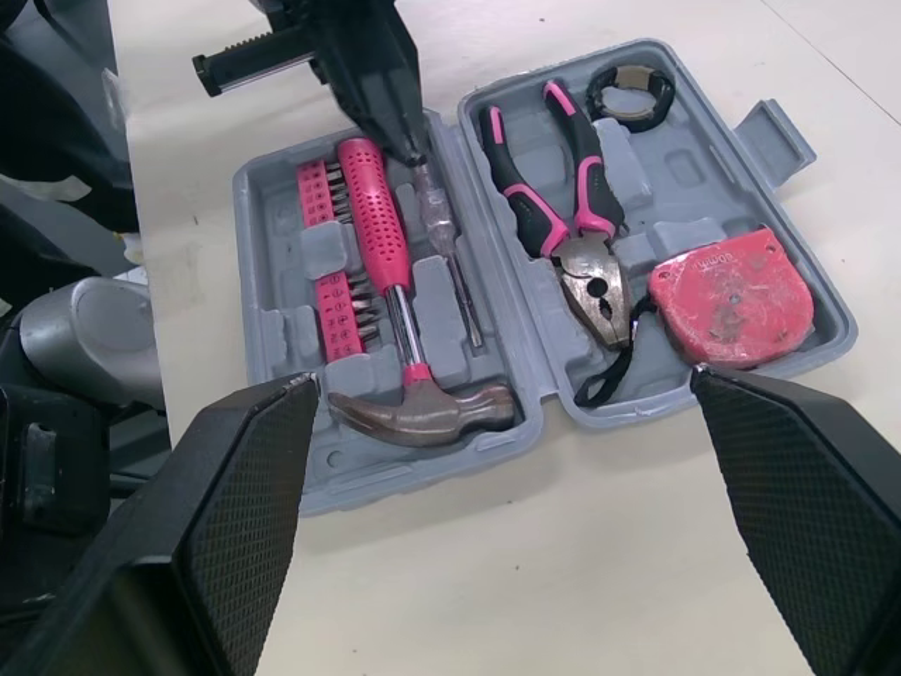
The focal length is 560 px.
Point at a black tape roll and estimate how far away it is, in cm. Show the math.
Pixel: (642, 78)
Endpoints: (589, 84), (668, 107)
Apparent size = √((668 − 589)² + (107 − 84)²) = 82 px
True size ≈ 4.4 cm
Distance = focal length × true size / apparent size = 560 × 4.4 / 82 = 30.0 cm
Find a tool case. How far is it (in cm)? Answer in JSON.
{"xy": [693, 182], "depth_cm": 27.1}
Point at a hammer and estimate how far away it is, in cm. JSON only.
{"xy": [430, 416], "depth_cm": 23.0}
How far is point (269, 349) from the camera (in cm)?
25.8
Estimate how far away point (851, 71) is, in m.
0.31
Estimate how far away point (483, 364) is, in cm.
24.1
